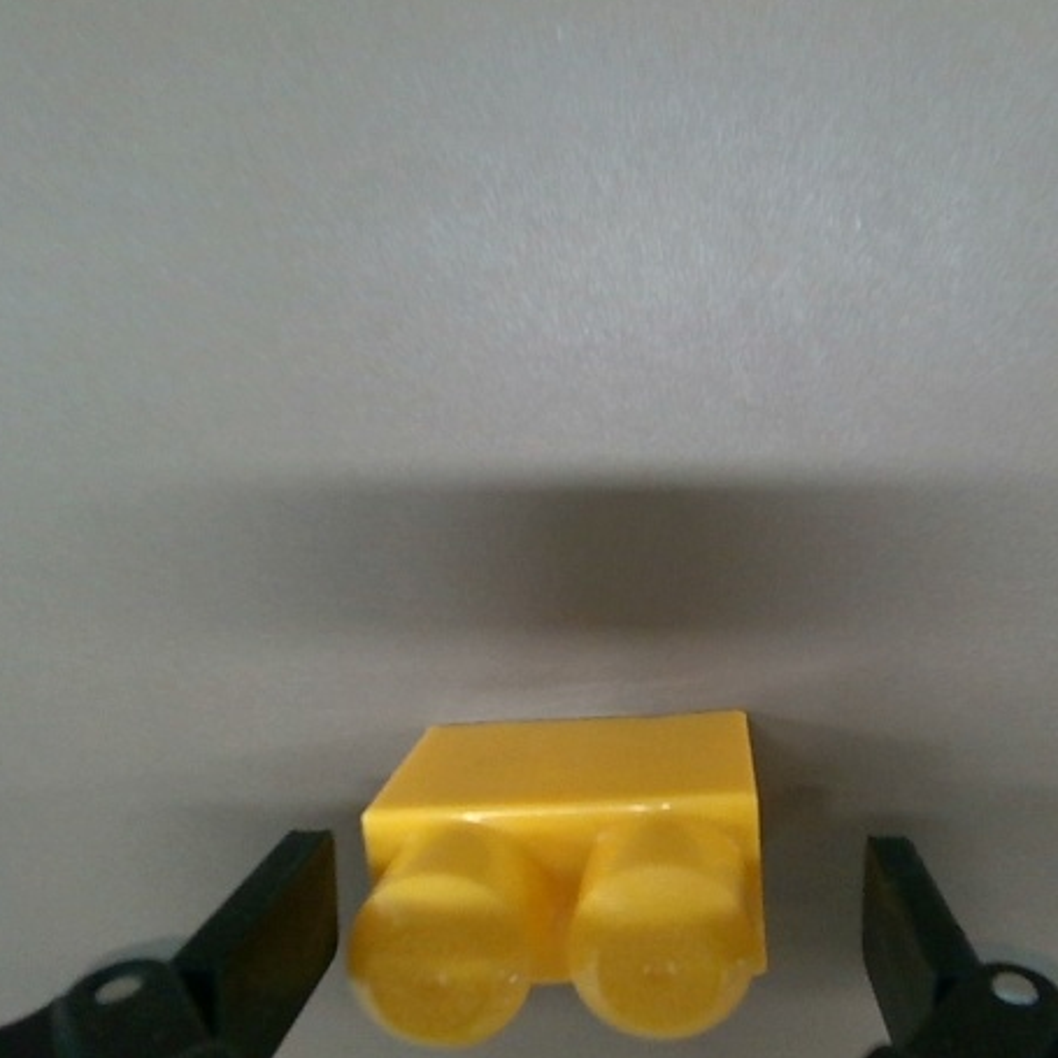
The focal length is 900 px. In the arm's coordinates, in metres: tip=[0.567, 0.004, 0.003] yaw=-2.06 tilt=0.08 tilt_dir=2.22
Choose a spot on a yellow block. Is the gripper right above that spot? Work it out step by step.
Yellow block: at (561, 877)
Going straight down, the gripper lands at: (604, 855)
Offset right in the picture ~ -0.004 m
Offset up in the picture ~ 0.009 m (as if seen from straight overhead; perspective puts the point's pixel below the landing spot)
Picture right, in the arm's axes = (cos(yaw), sin(yaw)) = (cos(-2.06), sin(-2.06)) = (-0.470, -0.883)
Picture up, in the arm's axes = (-sin(yaw), cos(yaw)) = (0.883, -0.470)
Move = offset right * picture right + offset up * picture up = -0.004 * (-0.470, -0.883) + 0.009 * (0.883, -0.470) = (0.010, -0.001) m
Goal = tip + move = (0.567, 0.004) + (0.010, -0.001) = (0.577, 0.003) m
Distance to move = sqrt(0.010**2 + (-0.001)**2) = 0.010 m
Lined up (within 0.02 m)? 0.010 < 0.02, so yes
